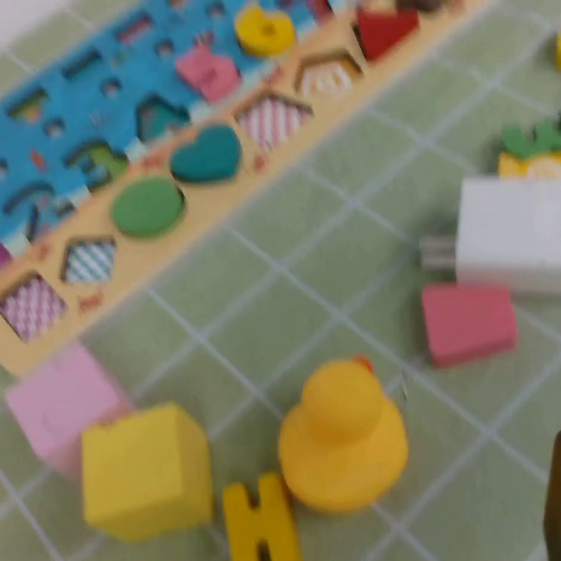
In the real world, how wide is the yellow foam cube seen at (147, 480)?
Answer:
4.8 cm
What is the Euclidean distance between the pink cube seen at (69, 396) and the blue board seen at (21, 169)?
Answer:
19.3 cm
Which is further off, the yellow duck seen at (342, 438) or the blue board seen at (21, 169)?
Answer:
The blue board
What's the grasp width for the yellow duck seen at (342, 438)?
Answer:
4.9 cm
I want to know how far the yellow duck seen at (342, 438) is from the yellow foam cube seen at (147, 480).
Answer:
6.9 cm
Where along the depth axis is the yellow foam cube seen at (147, 480), counting from the camera?
Answer:
25.6 cm
